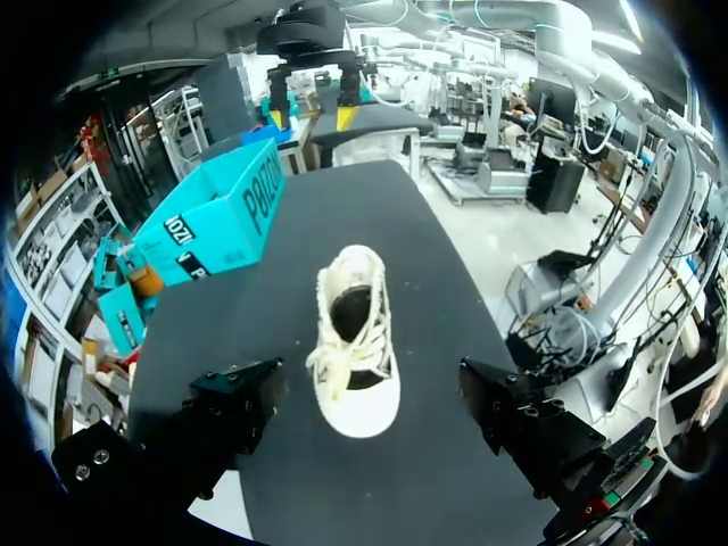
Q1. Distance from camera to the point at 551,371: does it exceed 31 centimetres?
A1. Yes.

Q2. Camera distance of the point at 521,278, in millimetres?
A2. Estimated at 910 millimetres.

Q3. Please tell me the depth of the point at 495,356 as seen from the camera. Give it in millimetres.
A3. The camera is 285 millimetres from the point at 495,356.

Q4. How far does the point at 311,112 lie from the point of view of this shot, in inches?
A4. That's 69.6 inches.

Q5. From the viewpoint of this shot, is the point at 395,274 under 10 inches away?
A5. No.

